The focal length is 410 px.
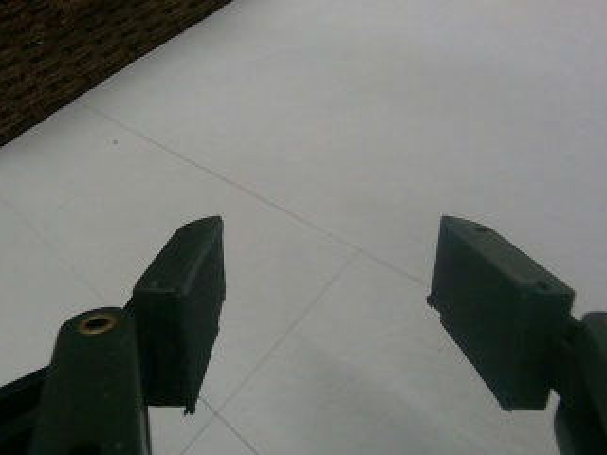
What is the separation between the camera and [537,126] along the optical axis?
22.9cm

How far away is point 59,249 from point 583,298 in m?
0.252

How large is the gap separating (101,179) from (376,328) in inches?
7.72

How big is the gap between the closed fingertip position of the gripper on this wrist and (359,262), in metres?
0.079

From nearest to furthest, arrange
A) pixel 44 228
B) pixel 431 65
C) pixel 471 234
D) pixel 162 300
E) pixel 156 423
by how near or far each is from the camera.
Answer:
pixel 162 300 < pixel 471 234 < pixel 156 423 < pixel 44 228 < pixel 431 65

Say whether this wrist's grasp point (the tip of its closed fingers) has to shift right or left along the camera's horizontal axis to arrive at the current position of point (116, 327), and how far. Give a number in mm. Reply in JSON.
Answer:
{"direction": "left", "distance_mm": 36}

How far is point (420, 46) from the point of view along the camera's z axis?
0.300m

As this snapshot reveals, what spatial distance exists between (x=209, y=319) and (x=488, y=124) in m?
0.209

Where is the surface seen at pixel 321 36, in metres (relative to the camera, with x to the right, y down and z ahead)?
(0.014, -0.153, 0.331)

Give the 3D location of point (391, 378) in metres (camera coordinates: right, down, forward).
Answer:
(0.033, 0.056, 0.154)

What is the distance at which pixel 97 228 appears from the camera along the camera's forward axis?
0.229 m

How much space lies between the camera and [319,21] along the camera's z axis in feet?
1.148

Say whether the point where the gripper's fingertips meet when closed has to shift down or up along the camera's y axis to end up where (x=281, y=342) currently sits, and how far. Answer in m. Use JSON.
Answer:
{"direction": "down", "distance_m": 0.039}

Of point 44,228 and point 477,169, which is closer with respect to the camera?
point 477,169

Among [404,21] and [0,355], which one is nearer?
[0,355]

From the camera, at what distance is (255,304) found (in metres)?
0.183

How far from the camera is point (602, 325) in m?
0.068

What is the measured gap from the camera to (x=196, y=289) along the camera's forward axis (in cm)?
7.8

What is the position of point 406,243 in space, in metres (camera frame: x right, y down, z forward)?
(0.048, 0.007, 0.192)

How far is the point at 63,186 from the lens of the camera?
0.848 ft

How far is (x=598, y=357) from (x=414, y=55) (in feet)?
0.896

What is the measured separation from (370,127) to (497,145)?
7.1cm

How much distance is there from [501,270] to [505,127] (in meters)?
0.182

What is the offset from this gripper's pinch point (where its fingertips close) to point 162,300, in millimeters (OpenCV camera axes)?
(-30, 4, -43)

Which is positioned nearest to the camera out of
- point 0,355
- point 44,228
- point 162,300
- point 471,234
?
point 162,300

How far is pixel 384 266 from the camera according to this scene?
0.186m
